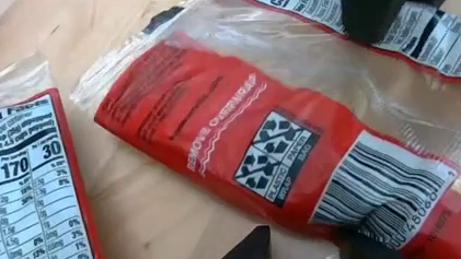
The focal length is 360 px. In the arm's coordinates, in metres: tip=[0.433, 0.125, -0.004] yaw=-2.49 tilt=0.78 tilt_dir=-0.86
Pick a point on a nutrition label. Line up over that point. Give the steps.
Nutrition label: pixel (18, 208)
Where the gripper would land: (311, 238)
Gap right in the picture ≈ -0.089 m
Gap up in the picture ≈ 0.007 m
Picture right, in the arm's axes = (cos(yaw), sin(yaw)) = (cos(-2.49), sin(-2.49)) = (-0.795, -0.606)
Picture up, in the arm's axes = (-sin(yaw), cos(yaw)) = (0.606, -0.795)
Move = gap right × picture right + gap up × picture up = -0.089 × (-0.795, -0.606) + 0.007 × (0.606, -0.795) = (0.075, 0.048) m
Target = tip + move = (0.433, 0.125) + (0.075, 0.048) = (0.508, 0.173) m
Distance to move = √(0.075² + 0.048²) = 0.089 m
Lined up before moving (within 0.02 m)? 0.089 ≥ 0.02, so no
